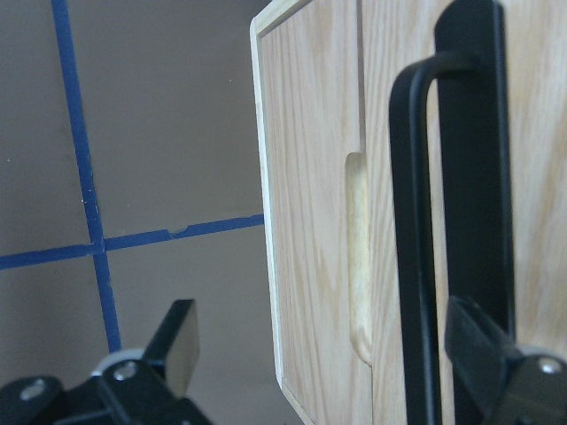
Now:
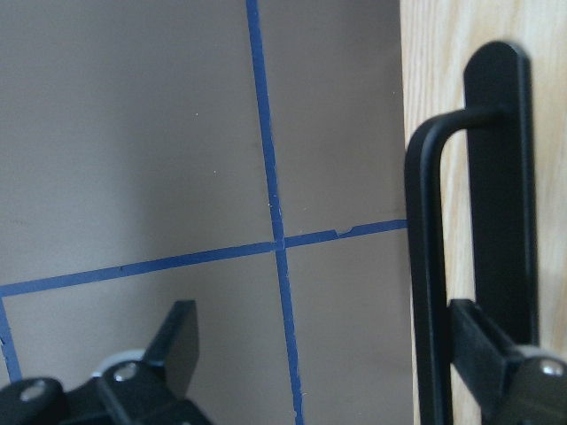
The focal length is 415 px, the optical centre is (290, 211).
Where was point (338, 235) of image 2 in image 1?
[171, 235]
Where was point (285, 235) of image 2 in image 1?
[105, 236]
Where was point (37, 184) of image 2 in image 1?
out of view
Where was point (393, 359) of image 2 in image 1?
[241, 371]
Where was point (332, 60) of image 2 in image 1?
[156, 39]
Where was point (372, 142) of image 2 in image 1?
[207, 133]
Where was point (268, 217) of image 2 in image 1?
[83, 215]
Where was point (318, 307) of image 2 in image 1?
[150, 318]
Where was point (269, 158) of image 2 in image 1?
[81, 146]
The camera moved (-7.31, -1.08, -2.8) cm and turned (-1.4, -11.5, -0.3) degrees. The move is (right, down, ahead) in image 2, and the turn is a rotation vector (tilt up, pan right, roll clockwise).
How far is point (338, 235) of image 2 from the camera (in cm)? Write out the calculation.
In image 1: (171, 235)
Lens distortion: small
Corrected for the turn = (171, 235) rotated by (1.4, 11.5, 0.3) degrees = (257, 224)
Shift in x = 257 - 338 = -81 px
Pixels from centre = 257 - 290 = -33 px
Depth = (focal length * move right - pixels from centre * move ahead) / shift = (415 * (-7.31) - (-33) * (-2.8)) / (-81) = (-3033.65 - 92.4) / (-81) = -3126.05 / (-81) = 38.6 cm
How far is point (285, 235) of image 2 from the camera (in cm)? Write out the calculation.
In image 1: (105, 236)
Lens distortion: small
Corrected for the turn = (105, 236) rotated by (1.4, 11.5, 0.3) degrees = (198, 224)
Shift in x = 198 - 285 = -87 px
Pixels from centre = 198 - 290 = -92 px
Depth = (focal length * move right - pixels from centre * move ahead) / shift = (415 * (-7.31) - (-92) * (-2.8)) / (-87) = (-3033.65 - 257.6) / (-87) = -3291.25 / (-87) = 37.8 cm
